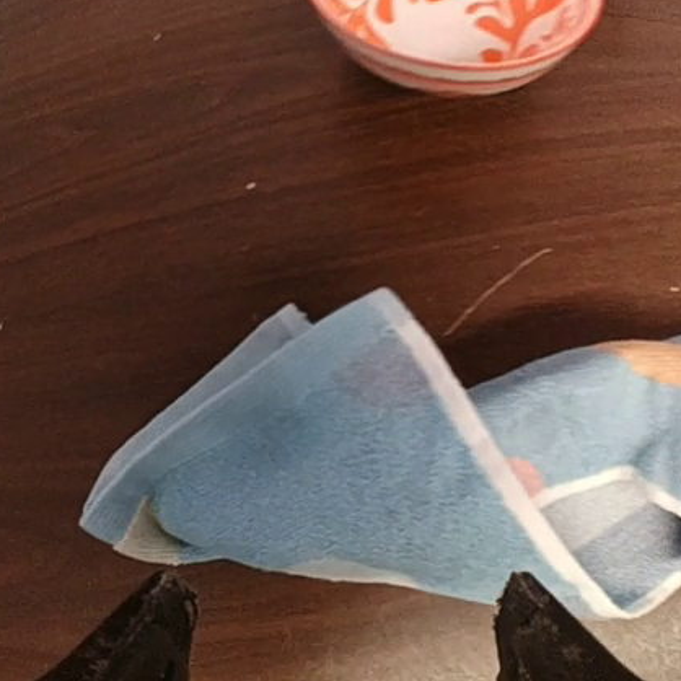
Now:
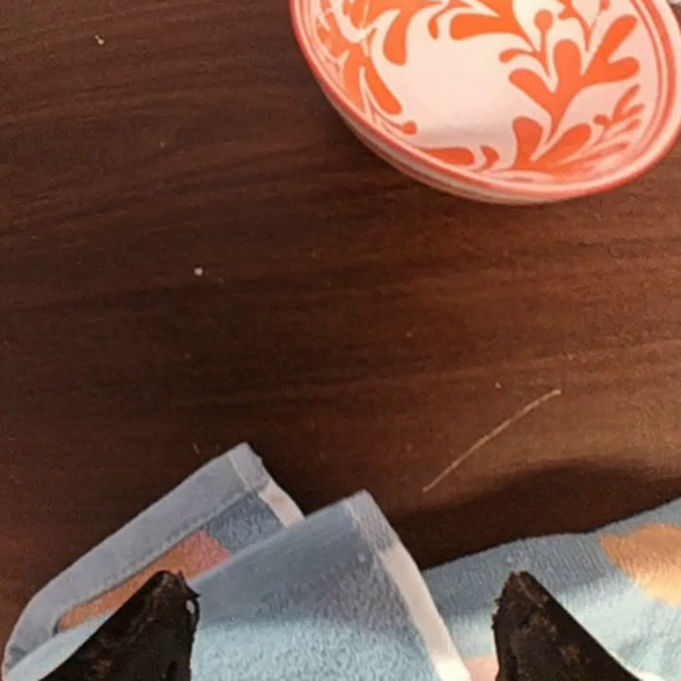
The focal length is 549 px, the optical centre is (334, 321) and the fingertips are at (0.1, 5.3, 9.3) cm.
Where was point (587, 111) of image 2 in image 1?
[535, 35]
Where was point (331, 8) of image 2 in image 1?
out of view
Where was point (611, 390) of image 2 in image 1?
[595, 248]
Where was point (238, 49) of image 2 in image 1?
[268, 31]
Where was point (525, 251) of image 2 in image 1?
[504, 148]
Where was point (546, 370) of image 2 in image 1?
[535, 234]
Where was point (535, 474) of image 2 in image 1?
[539, 317]
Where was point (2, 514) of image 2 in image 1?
[89, 401]
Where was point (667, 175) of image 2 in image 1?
[619, 85]
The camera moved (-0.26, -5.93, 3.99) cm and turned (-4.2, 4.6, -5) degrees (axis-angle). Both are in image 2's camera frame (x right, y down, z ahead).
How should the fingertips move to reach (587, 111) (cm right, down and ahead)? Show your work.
Same point in image 1: (535, 35)
Lens distortion: too large to triangulate
Depth by eye ~ 15.6 cm
Right of the camera ~ 8.2 cm
Down from the camera ~ -6.8 cm
Offset = (right, down, depth) - fingertips = (8.2, -6.8, 15.6) - (0.1, 5.3, 9.3) = (8.1, -12.1, 6.3) cm
Is that point where the fingertips would close? no
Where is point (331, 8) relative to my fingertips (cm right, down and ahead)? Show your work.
Same point in image 1: out of view, so can't triangulate
Depth by eye ~ 14.3 cm
Right of the camera ~ -0.1 cm
Down from the camera ~ -9.1 cm
Offset = (right, down, depth) - fingertips = (-0.1, -9.1, 14.3) - (0.1, 5.3, 9.3) = (-0.2, -14.4, 5.0) cm
Is that point where the fingertips would close? no
